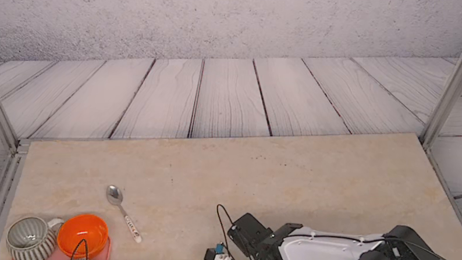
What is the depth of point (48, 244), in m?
0.958
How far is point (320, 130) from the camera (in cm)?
125.7
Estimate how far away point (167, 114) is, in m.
1.213
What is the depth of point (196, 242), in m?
1.028
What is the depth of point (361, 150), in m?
1.221
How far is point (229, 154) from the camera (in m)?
1.208
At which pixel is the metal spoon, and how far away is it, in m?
(113, 192), 1.099 m
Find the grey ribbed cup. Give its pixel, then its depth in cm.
(31, 241), 101.8 cm
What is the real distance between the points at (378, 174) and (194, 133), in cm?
51.2
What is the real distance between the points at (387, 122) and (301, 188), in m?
0.343
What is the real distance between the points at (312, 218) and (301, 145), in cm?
25.7
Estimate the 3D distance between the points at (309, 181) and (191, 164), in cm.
31.5
